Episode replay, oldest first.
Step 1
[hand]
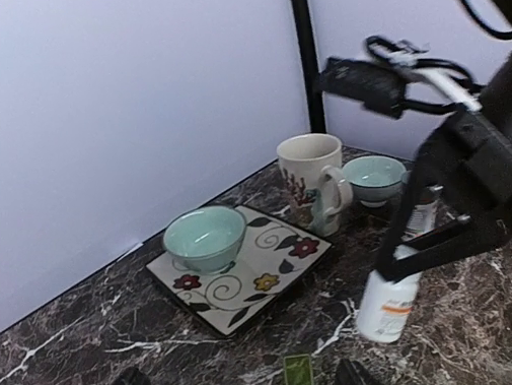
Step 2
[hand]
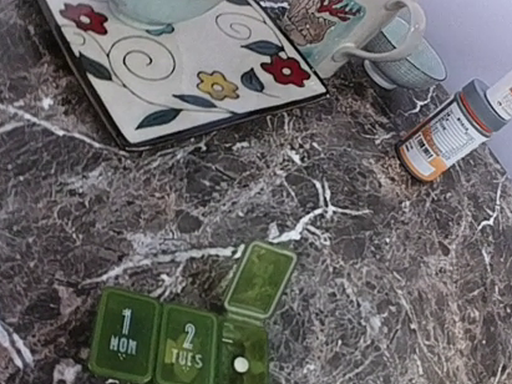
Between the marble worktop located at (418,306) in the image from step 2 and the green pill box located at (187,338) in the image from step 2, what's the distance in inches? ~8.0 inches.
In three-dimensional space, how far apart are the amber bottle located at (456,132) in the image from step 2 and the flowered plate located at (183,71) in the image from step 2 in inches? ~9.4 inches.
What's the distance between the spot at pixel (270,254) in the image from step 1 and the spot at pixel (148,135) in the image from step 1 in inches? ~11.7 inches.
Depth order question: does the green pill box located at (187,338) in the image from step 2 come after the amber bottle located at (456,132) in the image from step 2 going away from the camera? No.
